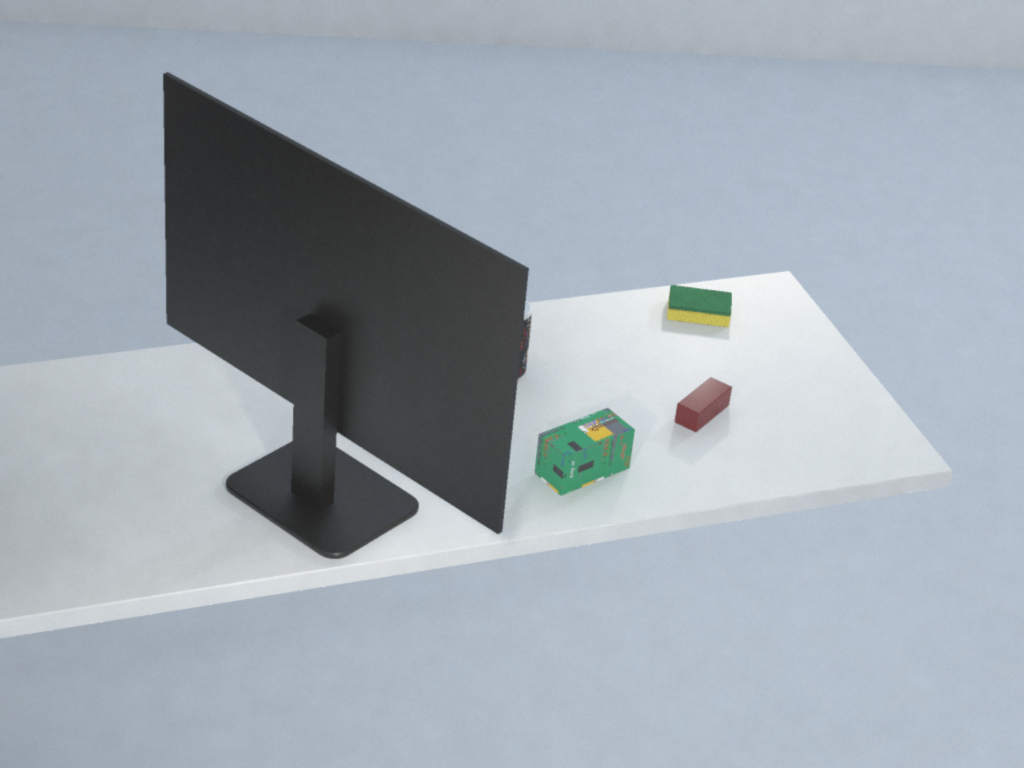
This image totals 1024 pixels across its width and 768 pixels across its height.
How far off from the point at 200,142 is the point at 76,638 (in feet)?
4.06

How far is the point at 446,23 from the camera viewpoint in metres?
5.58

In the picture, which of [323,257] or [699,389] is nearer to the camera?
[323,257]

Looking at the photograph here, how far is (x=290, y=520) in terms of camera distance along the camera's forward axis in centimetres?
275.7

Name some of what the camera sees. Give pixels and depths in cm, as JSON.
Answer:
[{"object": "box", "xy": [584, 451], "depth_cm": 284.3}, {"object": "sponge", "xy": [699, 306], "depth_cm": 322.9}]

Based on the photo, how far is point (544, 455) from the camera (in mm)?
2864

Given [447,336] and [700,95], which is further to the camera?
[700,95]

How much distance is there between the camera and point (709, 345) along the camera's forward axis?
10.475 feet

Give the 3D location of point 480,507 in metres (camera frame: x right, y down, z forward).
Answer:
(-0.038, 0.150, 2.589)

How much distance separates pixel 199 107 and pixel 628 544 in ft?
5.12

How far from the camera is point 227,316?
9.175 ft

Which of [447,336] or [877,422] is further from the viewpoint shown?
[877,422]

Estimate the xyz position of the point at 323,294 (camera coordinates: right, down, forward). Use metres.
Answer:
(-0.233, -0.110, 2.638)

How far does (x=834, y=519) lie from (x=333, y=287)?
1.71 m

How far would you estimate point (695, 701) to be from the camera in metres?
3.62

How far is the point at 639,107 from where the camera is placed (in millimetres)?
5391

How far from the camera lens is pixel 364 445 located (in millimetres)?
2701

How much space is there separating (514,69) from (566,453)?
2.83 metres
